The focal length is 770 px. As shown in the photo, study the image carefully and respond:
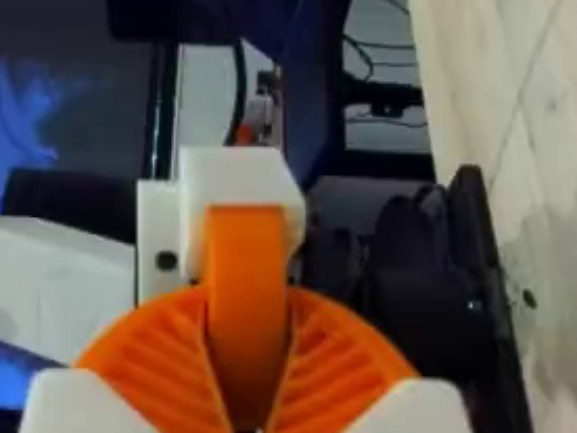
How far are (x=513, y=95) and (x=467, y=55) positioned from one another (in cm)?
8.5

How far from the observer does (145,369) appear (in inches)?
6.36

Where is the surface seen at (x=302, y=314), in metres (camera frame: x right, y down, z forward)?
(0.003, 0.023, 0.175)

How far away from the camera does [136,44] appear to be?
249.7 centimetres

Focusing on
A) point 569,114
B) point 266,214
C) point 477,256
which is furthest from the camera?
point 477,256

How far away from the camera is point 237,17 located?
1.16 meters

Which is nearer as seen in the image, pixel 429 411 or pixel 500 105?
pixel 429 411

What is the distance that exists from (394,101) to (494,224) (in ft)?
2.25

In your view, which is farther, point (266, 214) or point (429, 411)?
point (266, 214)

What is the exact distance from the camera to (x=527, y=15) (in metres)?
0.44

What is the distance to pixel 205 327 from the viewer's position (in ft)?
0.57

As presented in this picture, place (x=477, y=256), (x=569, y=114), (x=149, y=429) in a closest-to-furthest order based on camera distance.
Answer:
(x=149, y=429) → (x=569, y=114) → (x=477, y=256)

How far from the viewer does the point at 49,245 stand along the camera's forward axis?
310 mm

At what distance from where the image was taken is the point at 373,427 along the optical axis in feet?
0.48

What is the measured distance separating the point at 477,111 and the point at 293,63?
59.7cm

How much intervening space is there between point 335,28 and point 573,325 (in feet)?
1.98

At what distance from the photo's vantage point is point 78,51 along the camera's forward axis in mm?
2462

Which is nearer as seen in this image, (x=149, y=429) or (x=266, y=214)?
(x=149, y=429)

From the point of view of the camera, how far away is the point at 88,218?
36.3 centimetres

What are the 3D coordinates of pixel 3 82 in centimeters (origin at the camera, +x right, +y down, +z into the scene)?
(-90.1, -42.2, 237.7)

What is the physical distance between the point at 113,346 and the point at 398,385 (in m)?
0.06

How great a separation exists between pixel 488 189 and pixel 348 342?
1.069ft

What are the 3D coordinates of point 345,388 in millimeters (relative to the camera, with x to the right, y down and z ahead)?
(12, 36, 162)
